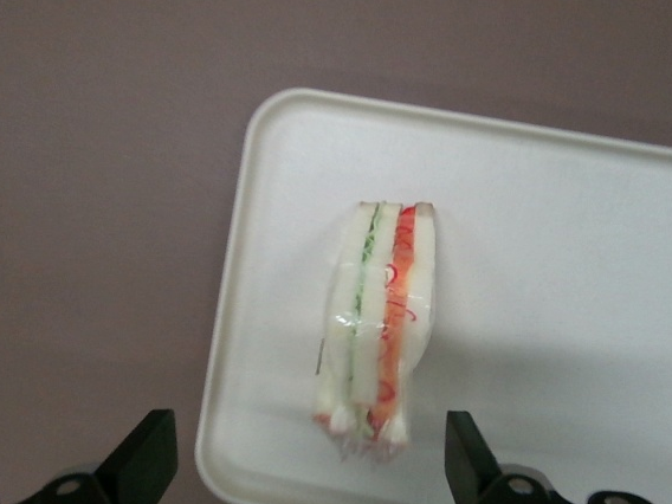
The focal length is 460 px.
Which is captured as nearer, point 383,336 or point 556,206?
point 383,336

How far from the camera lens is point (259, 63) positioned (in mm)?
296

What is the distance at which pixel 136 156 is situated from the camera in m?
0.306

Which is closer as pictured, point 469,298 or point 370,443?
point 370,443

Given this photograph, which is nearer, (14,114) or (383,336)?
(383,336)

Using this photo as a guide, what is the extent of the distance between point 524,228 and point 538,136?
5.5 centimetres

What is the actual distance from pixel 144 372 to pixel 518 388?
24.3 cm

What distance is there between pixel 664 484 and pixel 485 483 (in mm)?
242

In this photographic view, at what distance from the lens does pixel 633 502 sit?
0.298 ft

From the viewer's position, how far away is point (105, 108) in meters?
0.309

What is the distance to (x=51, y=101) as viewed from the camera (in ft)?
1.027

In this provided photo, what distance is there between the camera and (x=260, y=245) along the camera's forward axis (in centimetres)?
29.4

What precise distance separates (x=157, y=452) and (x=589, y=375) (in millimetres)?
249

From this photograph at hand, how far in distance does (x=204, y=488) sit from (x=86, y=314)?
0.464 feet

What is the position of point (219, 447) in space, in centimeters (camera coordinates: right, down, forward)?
(-7.6, 12.9, 29.8)

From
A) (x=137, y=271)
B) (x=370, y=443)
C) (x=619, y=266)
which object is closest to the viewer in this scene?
(x=370, y=443)

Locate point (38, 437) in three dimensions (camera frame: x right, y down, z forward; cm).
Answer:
(-20.6, 12.9, 31.7)

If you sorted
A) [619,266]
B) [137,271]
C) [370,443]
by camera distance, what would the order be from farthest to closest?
[137,271]
[619,266]
[370,443]

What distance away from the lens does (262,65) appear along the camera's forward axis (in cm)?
29.6

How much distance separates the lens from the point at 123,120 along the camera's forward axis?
30.7 centimetres

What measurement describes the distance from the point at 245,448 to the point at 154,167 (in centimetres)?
19.4

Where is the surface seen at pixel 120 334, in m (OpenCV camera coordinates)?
(-0.145, 0.055, 0.309)

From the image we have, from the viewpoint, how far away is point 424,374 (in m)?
0.282
